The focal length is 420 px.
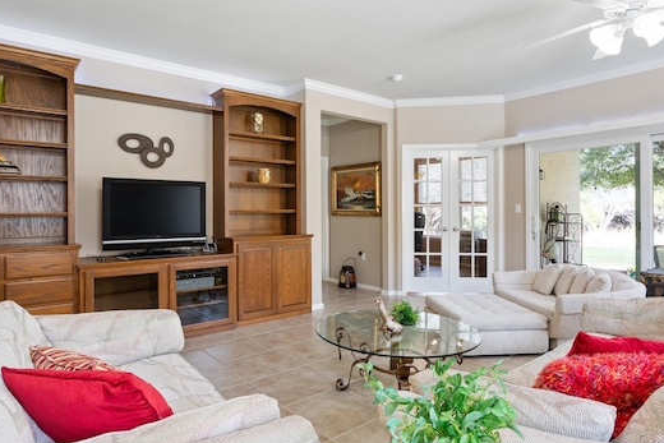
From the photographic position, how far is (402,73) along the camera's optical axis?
458 centimetres

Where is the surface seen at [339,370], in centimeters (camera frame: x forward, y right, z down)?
(303, 5, 108)

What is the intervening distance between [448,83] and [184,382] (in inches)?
173

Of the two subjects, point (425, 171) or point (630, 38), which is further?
point (425, 171)

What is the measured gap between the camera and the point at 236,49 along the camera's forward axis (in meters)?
3.84

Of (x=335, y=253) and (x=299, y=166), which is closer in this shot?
(x=299, y=166)

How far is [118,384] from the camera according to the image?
108 cm

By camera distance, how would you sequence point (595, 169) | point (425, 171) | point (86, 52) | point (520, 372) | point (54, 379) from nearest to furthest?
point (54, 379), point (520, 372), point (86, 52), point (595, 169), point (425, 171)

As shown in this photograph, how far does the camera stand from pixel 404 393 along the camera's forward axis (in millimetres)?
1203

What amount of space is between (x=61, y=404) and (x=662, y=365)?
1.72m

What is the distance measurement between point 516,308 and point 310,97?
3123mm

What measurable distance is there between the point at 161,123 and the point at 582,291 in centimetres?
417

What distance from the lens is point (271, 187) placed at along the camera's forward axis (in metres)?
4.84

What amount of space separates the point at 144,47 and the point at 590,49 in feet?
13.5

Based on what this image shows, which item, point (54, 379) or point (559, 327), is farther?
point (559, 327)

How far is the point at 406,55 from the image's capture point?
4.05m

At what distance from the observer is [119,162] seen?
13.0ft

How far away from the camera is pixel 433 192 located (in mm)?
5742

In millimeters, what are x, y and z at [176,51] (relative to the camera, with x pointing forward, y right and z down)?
(3891, -1470, -1607)

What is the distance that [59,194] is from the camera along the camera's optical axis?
11.8 feet

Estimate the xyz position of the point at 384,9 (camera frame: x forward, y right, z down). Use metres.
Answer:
(3.13, 0.39, -1.59)

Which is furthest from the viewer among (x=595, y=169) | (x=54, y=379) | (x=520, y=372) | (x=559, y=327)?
(x=595, y=169)

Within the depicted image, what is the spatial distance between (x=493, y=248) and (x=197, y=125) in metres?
4.02
